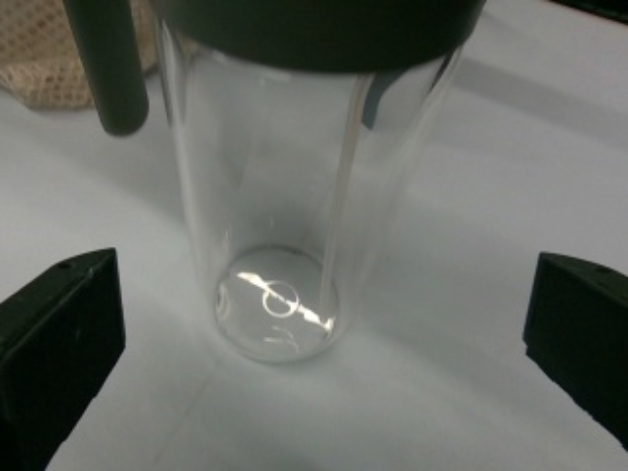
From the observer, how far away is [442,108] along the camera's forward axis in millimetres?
265

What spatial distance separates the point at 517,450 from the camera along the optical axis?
14.8cm

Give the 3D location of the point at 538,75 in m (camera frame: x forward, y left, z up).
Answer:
(0.304, -0.154, 0.111)

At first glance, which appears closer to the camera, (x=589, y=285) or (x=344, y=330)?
(x=589, y=285)

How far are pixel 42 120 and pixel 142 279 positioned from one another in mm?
119

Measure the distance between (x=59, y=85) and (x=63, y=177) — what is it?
0.055m

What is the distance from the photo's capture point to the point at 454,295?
183 mm

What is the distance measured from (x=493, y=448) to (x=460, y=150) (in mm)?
155

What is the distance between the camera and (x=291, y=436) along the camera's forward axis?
0.140 metres

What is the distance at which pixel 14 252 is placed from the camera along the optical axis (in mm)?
166

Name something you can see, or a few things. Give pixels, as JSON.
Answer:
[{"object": "bottle", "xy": [281, 214]}]

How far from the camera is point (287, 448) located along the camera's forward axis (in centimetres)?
13.8

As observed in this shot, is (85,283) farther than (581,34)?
No

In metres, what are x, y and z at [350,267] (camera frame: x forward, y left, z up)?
(0.186, -0.015, -0.014)

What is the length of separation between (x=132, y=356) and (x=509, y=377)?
139mm

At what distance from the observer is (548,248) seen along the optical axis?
0.208 metres

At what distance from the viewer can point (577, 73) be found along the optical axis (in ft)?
1.027

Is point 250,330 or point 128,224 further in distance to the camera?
point 128,224
